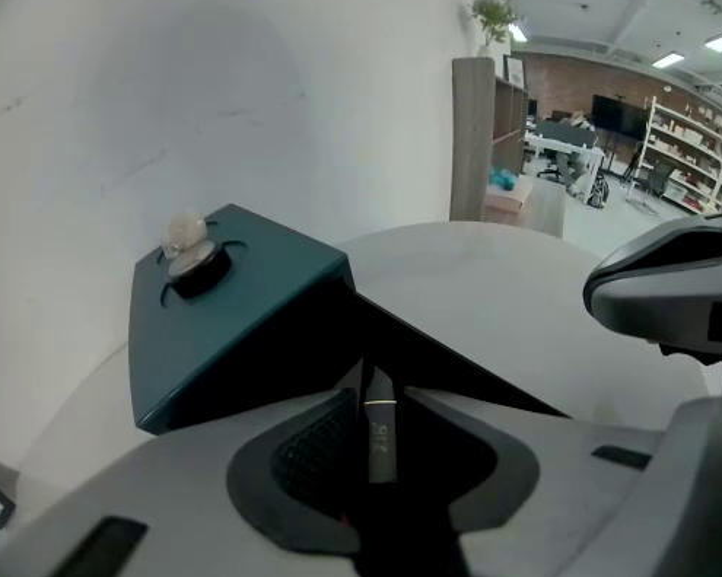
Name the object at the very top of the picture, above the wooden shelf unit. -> It is a green leafy plant in a vase.
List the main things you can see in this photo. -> Dark green block, round black-sided object, gripper, round table, shelves, desk, chairs, plant
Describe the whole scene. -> A gripper is held over a pale round table beside a scuffed white wall, with a dark green angular block on the table. A small round object with black sides and a pale, translucent-looking piece sit on the block. In the background is an office with desks, chairs, shelves and a brick wall.
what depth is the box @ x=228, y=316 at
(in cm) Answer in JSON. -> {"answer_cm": 11.3}
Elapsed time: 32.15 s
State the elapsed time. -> The elapsed time is 32.15 s.
